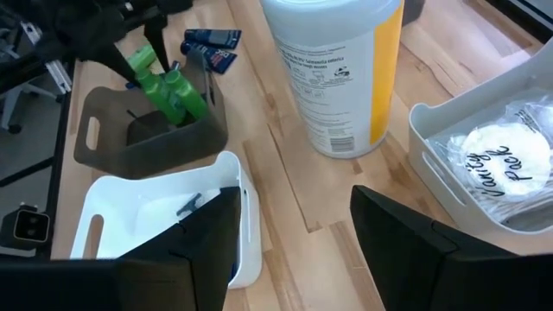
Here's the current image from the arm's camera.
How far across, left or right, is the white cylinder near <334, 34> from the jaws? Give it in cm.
2.9 centimeters to the right
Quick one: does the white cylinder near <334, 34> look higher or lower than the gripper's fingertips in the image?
higher
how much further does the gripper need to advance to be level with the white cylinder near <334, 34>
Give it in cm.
10.8 centimeters
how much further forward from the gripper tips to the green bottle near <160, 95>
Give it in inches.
11.9 inches
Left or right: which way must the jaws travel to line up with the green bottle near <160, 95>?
left
